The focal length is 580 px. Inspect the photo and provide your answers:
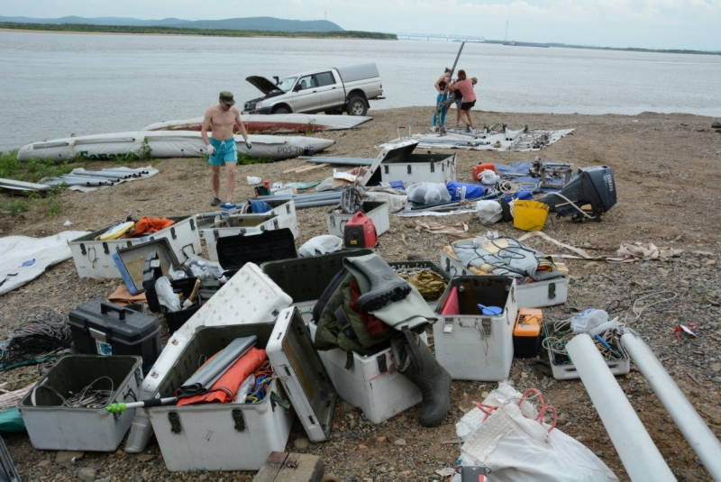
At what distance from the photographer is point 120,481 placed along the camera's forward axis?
3262mm

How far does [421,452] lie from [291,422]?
0.82 metres

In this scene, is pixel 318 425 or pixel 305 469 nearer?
pixel 305 469

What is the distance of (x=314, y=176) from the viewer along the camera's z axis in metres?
11.0

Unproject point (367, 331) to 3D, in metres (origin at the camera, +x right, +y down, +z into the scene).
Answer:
(0.04, 0.53, 3.38)

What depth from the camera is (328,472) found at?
125 inches

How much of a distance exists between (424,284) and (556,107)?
22536 mm

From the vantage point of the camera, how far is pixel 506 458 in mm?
2607

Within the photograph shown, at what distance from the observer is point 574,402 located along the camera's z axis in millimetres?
3537

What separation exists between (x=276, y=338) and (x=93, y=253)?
3917mm

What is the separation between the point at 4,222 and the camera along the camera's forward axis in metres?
9.30

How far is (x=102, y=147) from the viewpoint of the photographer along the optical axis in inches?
551

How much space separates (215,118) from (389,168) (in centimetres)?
264

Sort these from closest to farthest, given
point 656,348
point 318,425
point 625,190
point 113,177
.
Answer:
point 318,425
point 656,348
point 625,190
point 113,177

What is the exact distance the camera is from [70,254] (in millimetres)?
7207

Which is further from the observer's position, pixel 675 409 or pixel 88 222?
pixel 88 222

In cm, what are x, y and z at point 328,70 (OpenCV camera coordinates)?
(-97, -516, 1758)

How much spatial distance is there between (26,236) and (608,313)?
779 centimetres

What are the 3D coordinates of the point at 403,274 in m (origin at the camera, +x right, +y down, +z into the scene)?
(0.37, 0.29, 5.02)

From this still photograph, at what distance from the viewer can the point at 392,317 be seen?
10.7ft

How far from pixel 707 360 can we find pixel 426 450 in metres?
2.07

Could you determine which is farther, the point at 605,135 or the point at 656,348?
the point at 605,135

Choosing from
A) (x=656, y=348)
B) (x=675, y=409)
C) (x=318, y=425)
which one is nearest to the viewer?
(x=675, y=409)
